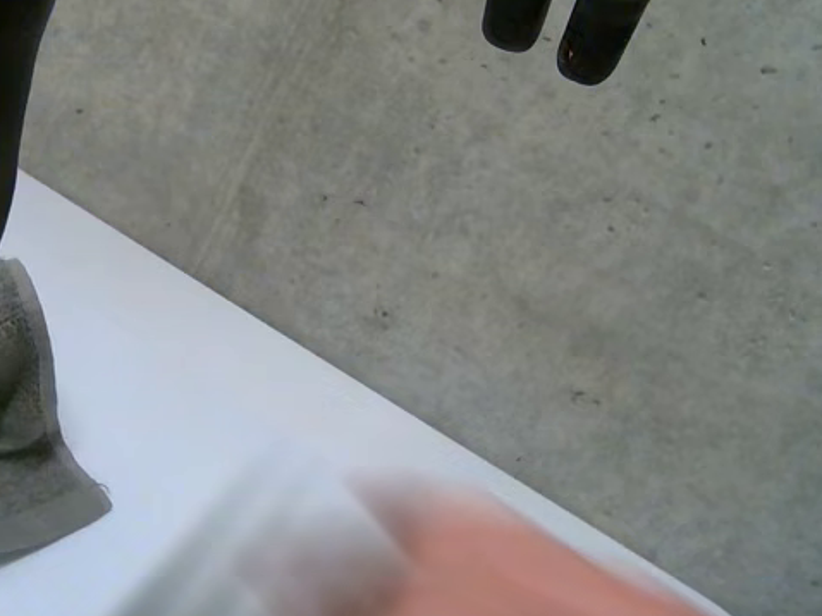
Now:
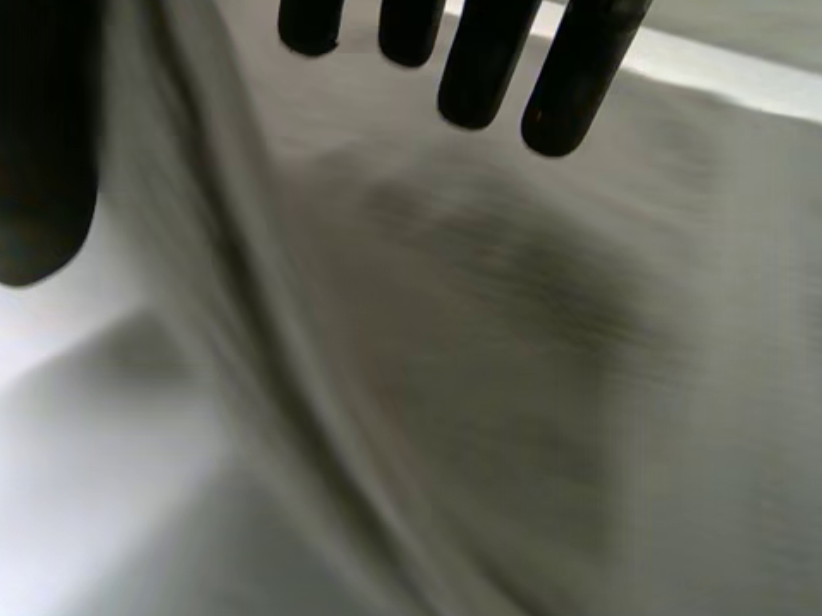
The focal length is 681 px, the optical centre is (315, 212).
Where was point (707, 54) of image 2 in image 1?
[308, 364]
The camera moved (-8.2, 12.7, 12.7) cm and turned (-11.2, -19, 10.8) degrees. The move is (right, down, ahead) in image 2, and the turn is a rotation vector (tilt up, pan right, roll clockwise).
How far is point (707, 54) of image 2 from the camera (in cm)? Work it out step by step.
Same point in image 1: (308, 364)
Lens distortion: small
Without the rotation = (308, 364) rotated by (11.2, 19, -10.8) degrees = (556, 209)
Disparity in y = 209 - 54 = 155 px
Pixels from centre = 209 - 212 = -3 px
Depth = (focal length · move down - pixels from centre · move ahead) / disparity = (681 · 12.7 - (-3) · 12.7) / 155 = (8648.7 - (-38.1)) / 155 = 8686.8 / 155 = 56.0 cm
